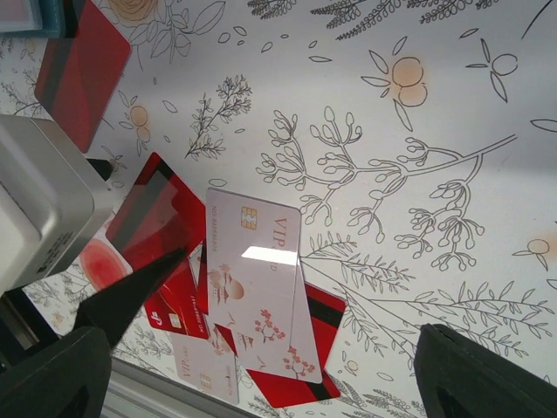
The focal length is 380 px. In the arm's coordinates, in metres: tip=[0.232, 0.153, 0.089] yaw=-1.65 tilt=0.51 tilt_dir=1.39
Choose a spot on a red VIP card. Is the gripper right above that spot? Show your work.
Red VIP card: pixel (85, 60)
Spot straight below the gripper: (362, 224)
Error right in the picture ≈ -0.160 m
Error up in the picture ≈ 0.069 m
Picture right, in the arm's axes = (cos(yaw), sin(yaw)) = (cos(-1.65), sin(-1.65)) = (-0.079, -0.997)
Picture up, in the arm's axes = (-sin(yaw), cos(yaw)) = (0.997, -0.079)
Move = error right × picture right + error up × picture up = -0.160 × (-0.079, -0.997) + 0.069 × (0.997, -0.079) = (0.081, 0.154) m
New position = tip + move = (0.232, 0.153) + (0.081, 0.154) = (0.313, 0.307) m
Length of the move = √(0.081² + 0.154²) = 0.174 m
Lined up (within 0.02 m)? 0.174 ≥ 0.02, so no
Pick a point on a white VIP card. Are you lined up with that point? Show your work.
White VIP card: pixel (252, 226)
Spot straight below the gripper: (362, 224)
Error right in the picture ≈ -0.055 m
Error up in the picture ≈ -0.012 m
Picture right, in the arm's axes = (cos(yaw), sin(yaw)) = (cos(-1.65), sin(-1.65)) = (-0.079, -0.997)
Picture up, in the arm's axes = (-sin(yaw), cos(yaw)) = (0.997, -0.079)
Move = error right × picture right + error up × picture up = -0.055 × (-0.079, -0.997) + (-0.012) × (0.997, -0.079) = (-0.008, 0.056) m
New position = tip + move = (0.232, 0.153) + (-0.008, 0.056) = (0.224, 0.209) m
Length of the move = √((-0.008)² + 0.056²) = 0.057 m
Lined up (within 0.02 m)? 0.057 ≥ 0.02, so no
